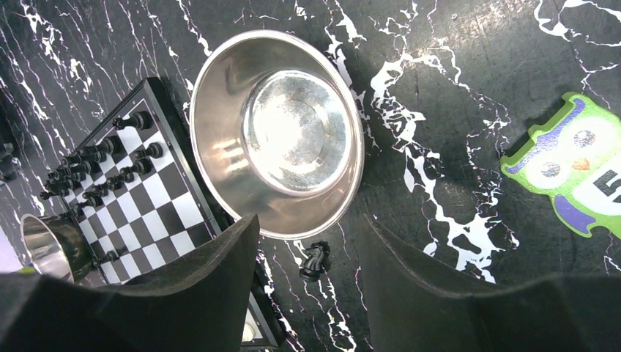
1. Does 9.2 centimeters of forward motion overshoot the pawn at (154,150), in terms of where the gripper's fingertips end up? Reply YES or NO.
NO
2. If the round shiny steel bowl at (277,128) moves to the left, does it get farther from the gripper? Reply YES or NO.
YES
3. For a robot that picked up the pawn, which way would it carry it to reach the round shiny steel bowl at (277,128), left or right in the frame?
right
